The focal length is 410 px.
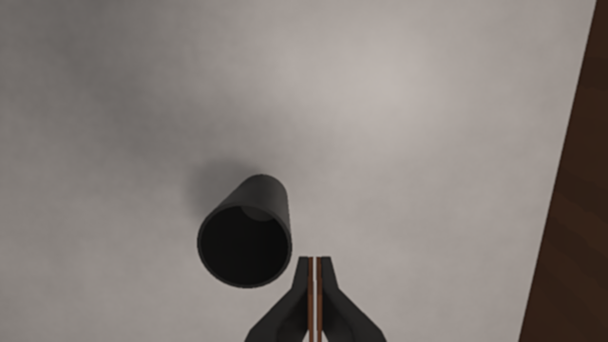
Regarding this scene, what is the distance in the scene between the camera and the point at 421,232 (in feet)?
1.32

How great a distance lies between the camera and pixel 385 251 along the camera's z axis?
0.41 m

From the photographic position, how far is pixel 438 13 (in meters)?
0.35

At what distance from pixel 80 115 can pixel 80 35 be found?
0.07 m

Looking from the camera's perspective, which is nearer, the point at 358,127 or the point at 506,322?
the point at 358,127

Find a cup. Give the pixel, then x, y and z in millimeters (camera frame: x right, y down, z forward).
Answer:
[248,235], at (-50, 58, 374)

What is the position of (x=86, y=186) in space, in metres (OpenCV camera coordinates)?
(-0.212, 0.015, 0.401)

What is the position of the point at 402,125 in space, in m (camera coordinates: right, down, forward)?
(0.089, -0.041, 0.374)

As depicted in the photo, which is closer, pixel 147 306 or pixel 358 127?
pixel 358 127

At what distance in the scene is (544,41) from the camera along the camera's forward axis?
34.9 cm

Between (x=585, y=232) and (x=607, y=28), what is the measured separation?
0.34 meters

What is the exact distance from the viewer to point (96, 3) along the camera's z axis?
0.35 meters

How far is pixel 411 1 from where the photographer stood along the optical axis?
0.34m

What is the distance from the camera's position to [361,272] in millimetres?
418

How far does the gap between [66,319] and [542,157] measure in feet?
1.68

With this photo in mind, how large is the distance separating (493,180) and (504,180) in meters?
0.01

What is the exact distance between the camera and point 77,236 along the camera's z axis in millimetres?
417

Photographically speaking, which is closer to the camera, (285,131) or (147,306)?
(285,131)
